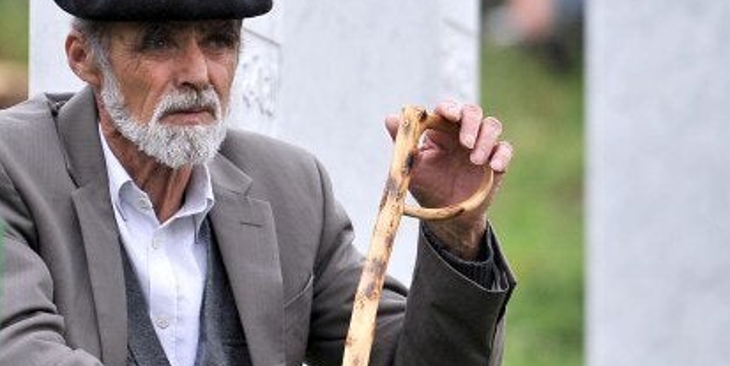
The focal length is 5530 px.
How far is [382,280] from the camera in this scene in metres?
7.88

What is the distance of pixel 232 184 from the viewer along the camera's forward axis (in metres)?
8.53

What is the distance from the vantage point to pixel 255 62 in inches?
416

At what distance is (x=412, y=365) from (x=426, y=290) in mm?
178

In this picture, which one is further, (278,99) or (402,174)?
(278,99)

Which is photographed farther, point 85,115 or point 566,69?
point 566,69

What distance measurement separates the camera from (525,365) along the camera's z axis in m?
22.4

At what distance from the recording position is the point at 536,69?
114 feet

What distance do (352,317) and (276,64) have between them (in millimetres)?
3125

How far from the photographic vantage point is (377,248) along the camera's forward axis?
25.7ft

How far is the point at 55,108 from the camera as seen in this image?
8441mm

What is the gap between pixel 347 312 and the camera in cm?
871

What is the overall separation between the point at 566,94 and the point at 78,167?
85.2 ft

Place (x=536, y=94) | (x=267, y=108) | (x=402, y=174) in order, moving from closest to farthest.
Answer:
(x=402, y=174) → (x=267, y=108) → (x=536, y=94)

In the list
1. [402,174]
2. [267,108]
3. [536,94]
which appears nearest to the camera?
[402,174]

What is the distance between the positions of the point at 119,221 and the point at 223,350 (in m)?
0.27

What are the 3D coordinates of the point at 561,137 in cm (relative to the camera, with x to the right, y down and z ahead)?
(115, -27, 3238)

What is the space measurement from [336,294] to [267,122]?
2039 millimetres

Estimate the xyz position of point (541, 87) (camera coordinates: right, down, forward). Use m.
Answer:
(1.09, -0.59, 34.23)

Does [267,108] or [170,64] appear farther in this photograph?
[267,108]

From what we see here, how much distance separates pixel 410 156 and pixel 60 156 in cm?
55

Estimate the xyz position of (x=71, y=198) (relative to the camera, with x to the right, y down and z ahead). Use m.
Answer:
(-0.43, 0.02, 8.09)

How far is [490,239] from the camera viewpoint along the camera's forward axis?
827 centimetres
